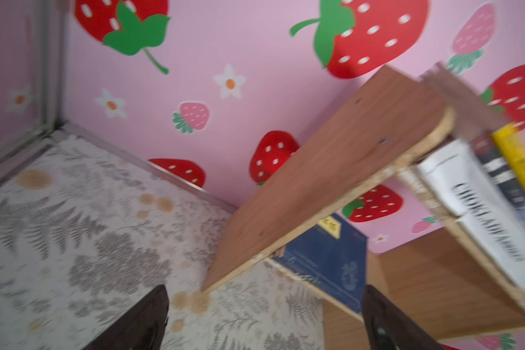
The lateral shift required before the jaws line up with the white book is eighteen centimetres right.
